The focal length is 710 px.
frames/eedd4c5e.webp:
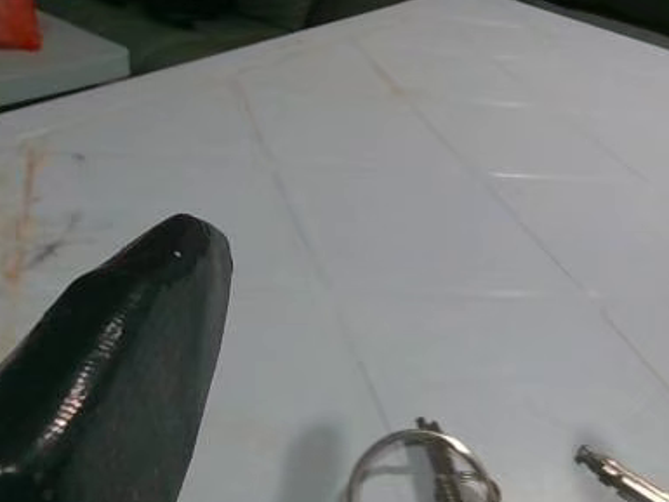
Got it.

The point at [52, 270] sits 26.8 cm from the camera.
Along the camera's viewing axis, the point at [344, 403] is 22.8 cm out.
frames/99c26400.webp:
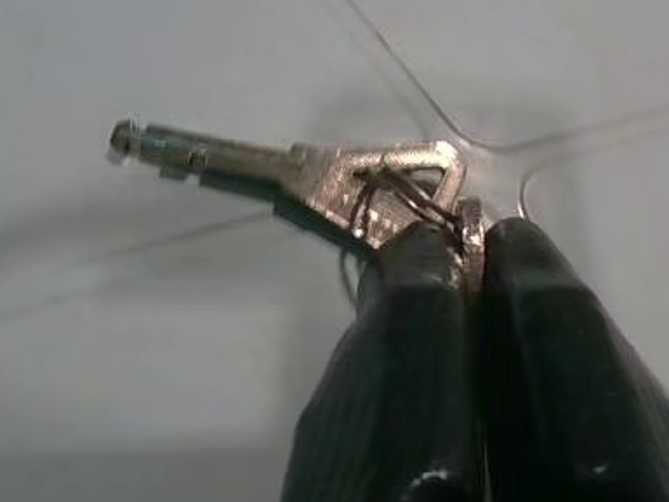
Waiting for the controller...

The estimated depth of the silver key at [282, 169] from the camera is 11.7 cm.
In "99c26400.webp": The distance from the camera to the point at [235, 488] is 9.0 cm.
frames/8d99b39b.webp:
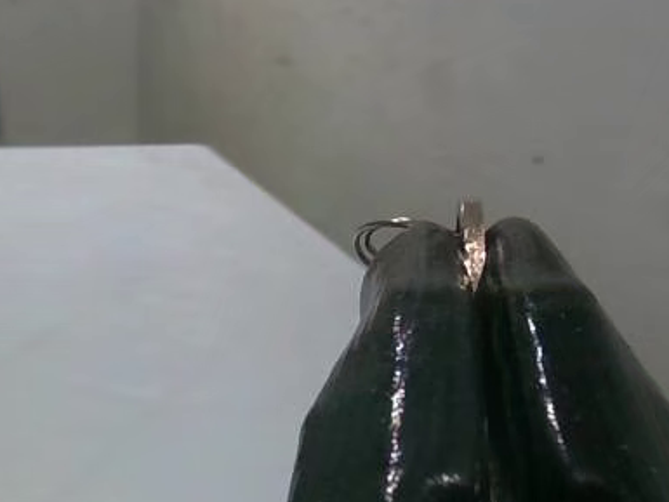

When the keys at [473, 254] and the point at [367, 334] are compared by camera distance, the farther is the keys at [473, 254].
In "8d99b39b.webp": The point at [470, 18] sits 75.8 cm from the camera.
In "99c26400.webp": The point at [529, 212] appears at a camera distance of 11.4 cm.
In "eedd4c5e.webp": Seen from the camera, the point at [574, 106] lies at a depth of 51.3 cm.
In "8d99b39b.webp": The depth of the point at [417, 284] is 7.5 cm.
